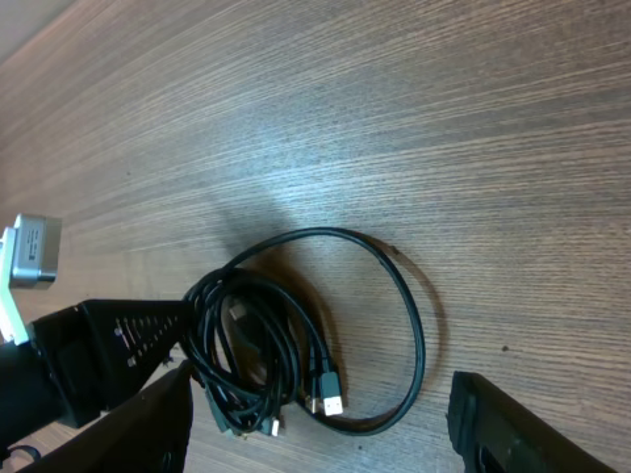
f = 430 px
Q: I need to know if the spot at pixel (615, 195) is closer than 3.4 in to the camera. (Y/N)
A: N
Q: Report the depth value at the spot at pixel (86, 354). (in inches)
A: 10
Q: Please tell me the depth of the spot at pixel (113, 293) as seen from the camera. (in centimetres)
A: 47
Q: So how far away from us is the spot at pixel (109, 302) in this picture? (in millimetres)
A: 266
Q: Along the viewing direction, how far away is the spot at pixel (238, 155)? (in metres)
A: 0.34
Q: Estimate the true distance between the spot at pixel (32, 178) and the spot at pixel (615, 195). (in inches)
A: 25
